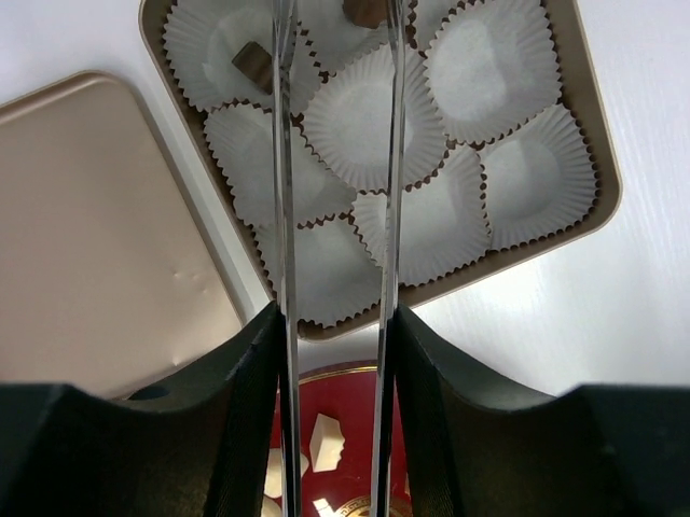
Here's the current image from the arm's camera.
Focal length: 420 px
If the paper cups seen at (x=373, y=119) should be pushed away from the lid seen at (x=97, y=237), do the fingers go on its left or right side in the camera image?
left
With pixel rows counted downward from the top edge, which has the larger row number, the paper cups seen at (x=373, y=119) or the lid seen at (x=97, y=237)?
the lid
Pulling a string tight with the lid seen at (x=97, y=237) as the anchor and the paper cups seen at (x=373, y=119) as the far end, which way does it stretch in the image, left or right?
right
